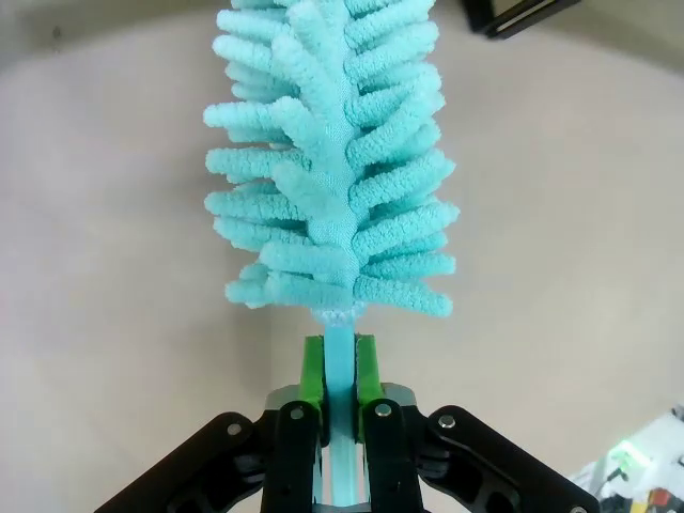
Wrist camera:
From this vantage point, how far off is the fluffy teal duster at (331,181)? Approximately 4.4in
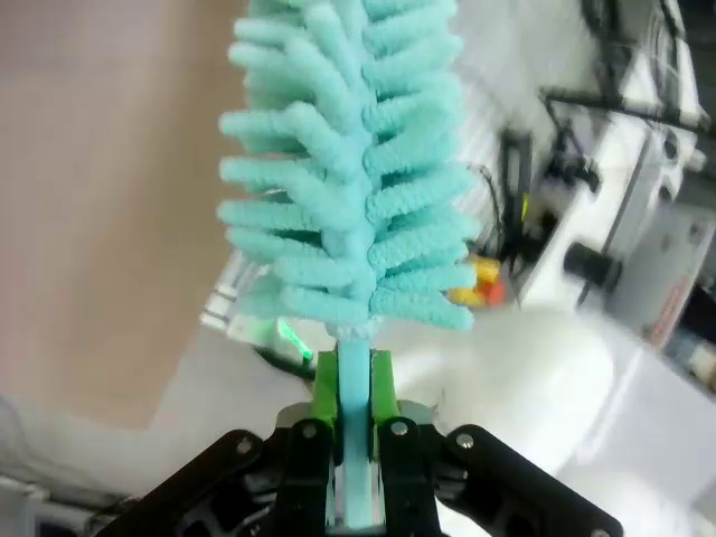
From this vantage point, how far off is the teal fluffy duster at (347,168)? Approximately 3.9in
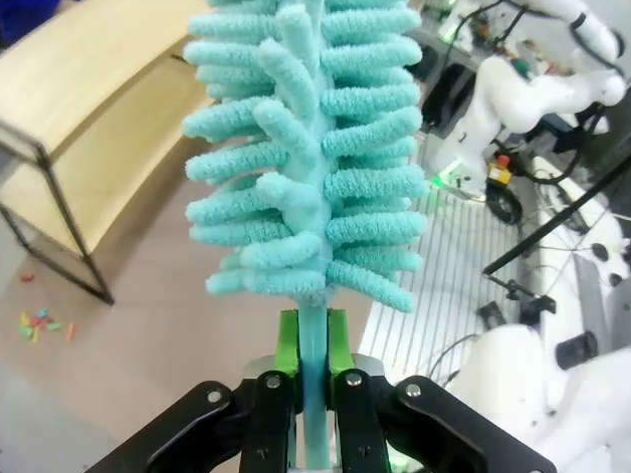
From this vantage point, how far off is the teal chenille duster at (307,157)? Approximately 4.0in
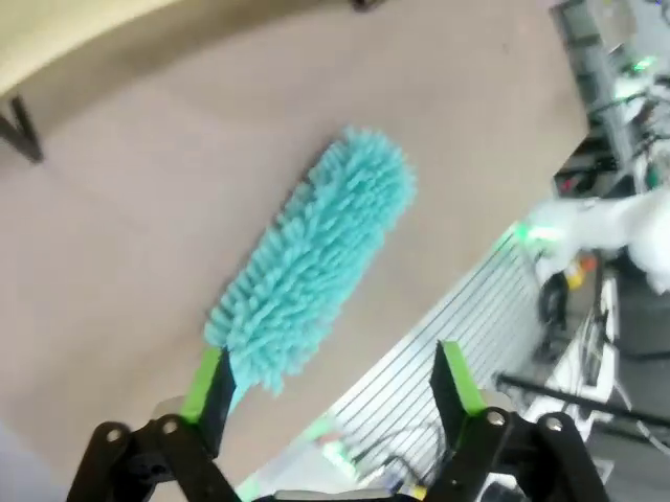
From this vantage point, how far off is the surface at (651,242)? Approximately 24.3in
